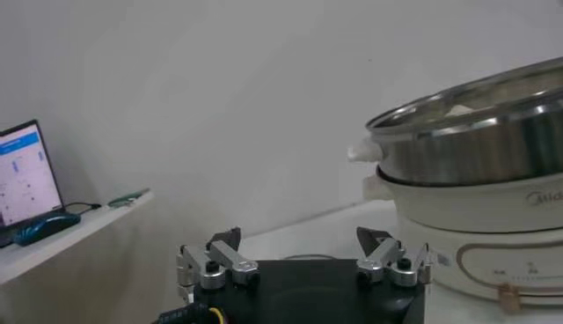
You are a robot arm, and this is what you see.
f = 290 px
The 3D distance between the surface at 30,246 and the steamer seen at 475,150 comes to 0.640 m.
Depth comparison of the surface at 30,246 and the steamer seen at 475,150: the farther is the surface at 30,246.
The Euclidean distance from the surface at 20,212 to the surface at 189,142 measures 0.478 m.
